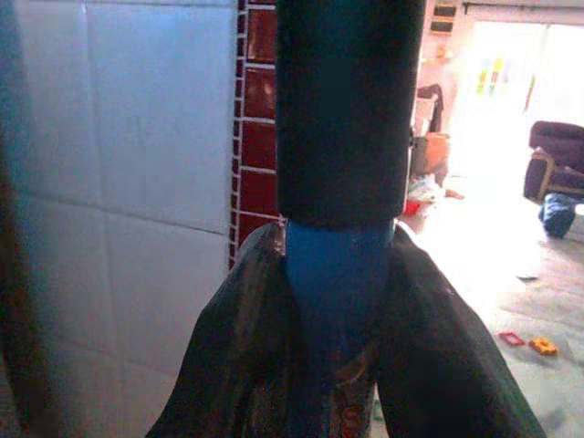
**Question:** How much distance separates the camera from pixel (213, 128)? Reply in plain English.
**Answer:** Looks like 331 mm.

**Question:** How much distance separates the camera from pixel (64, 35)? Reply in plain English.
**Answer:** Looks like 349 mm.

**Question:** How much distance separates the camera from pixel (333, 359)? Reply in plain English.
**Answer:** Looks like 72 mm.

